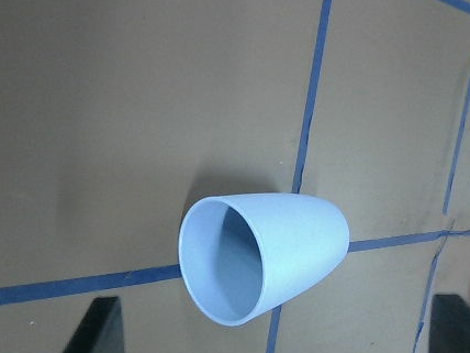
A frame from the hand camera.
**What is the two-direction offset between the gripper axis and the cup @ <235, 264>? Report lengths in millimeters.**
left: 18 millimeters, then down: 61 millimeters

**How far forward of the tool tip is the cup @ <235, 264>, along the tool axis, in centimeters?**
19.3 centimeters

